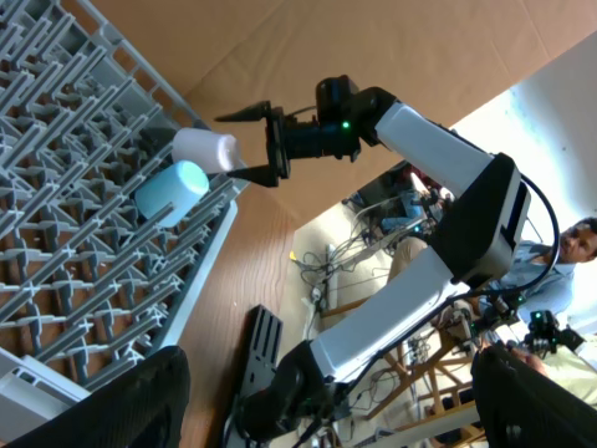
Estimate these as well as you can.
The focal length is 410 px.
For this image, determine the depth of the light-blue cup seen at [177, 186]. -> 55 centimetres
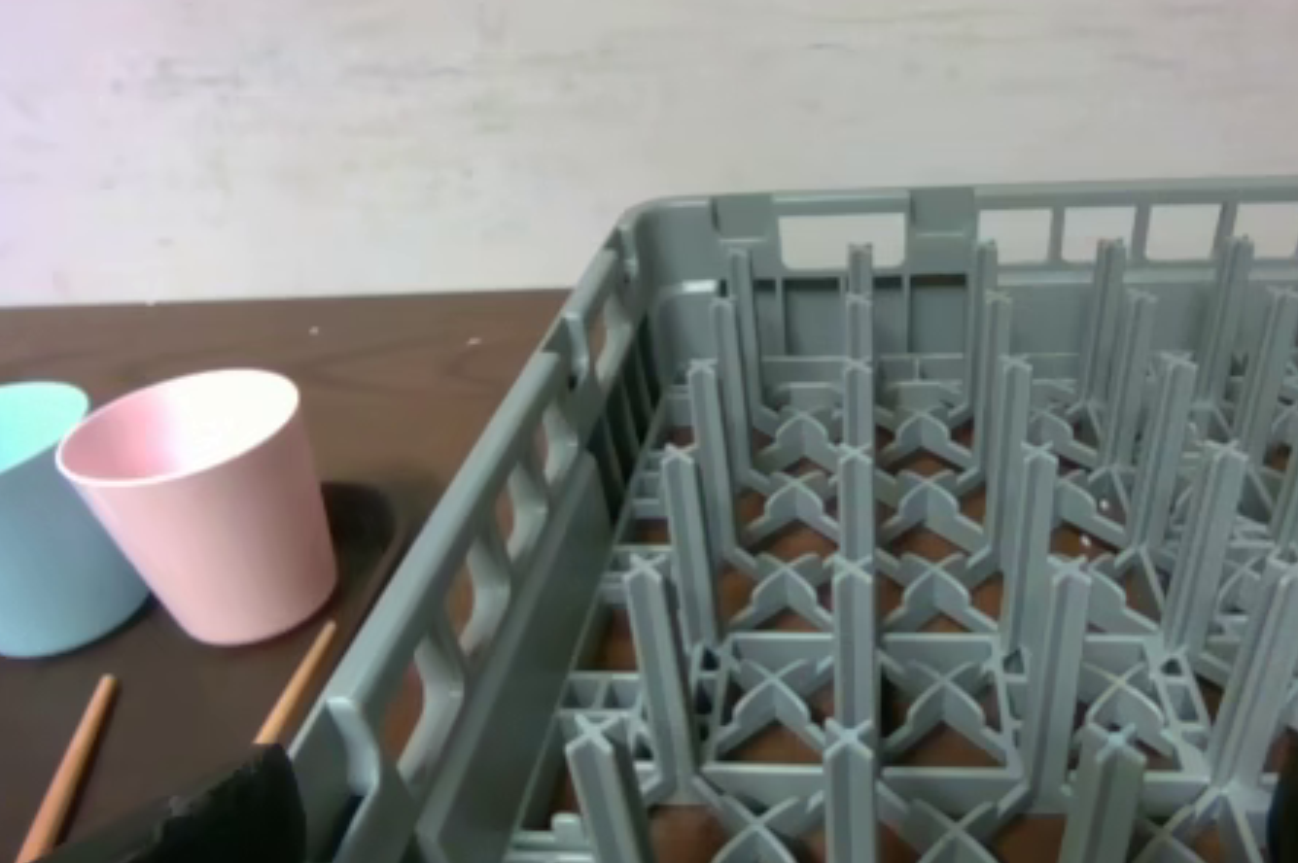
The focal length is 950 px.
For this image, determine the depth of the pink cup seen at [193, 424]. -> 35 centimetres
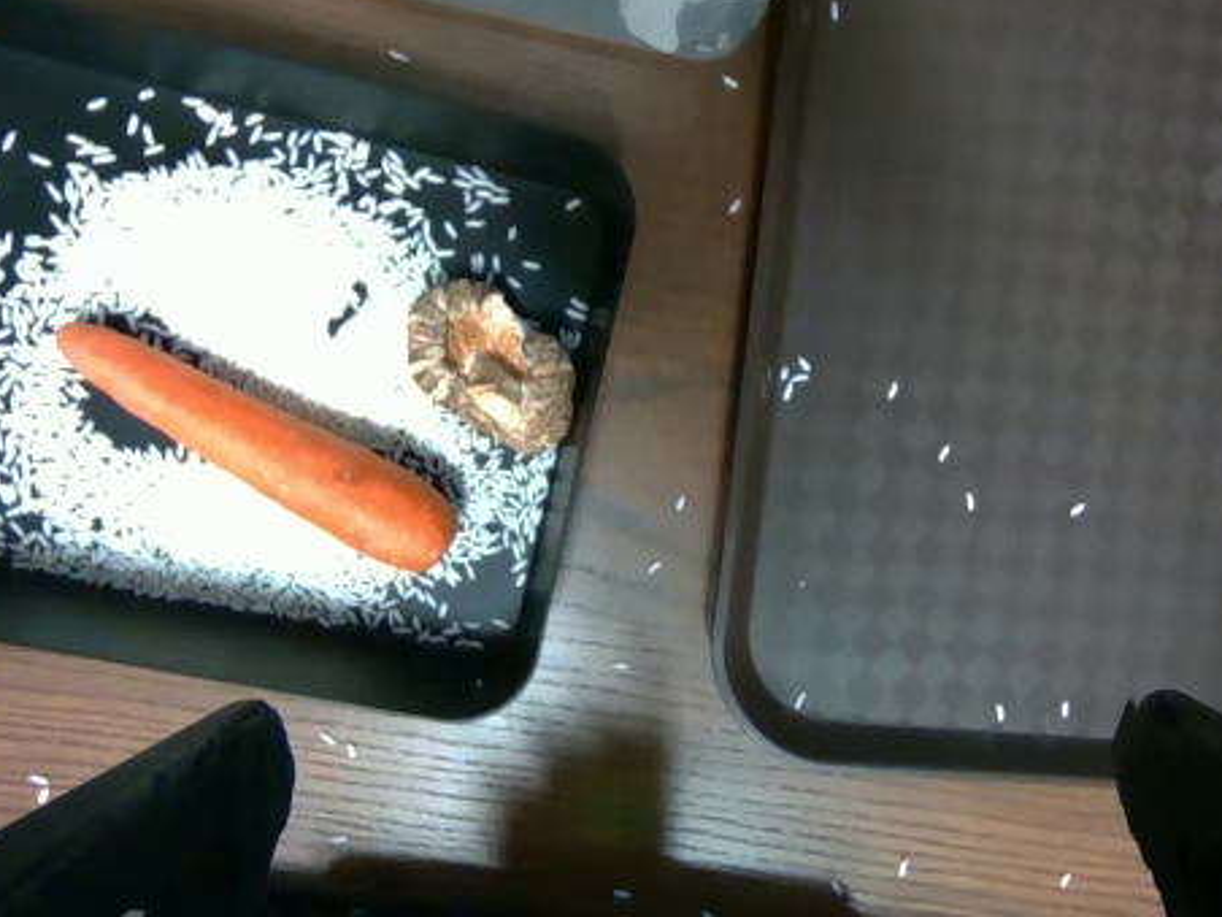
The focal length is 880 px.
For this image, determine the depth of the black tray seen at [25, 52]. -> 28 centimetres
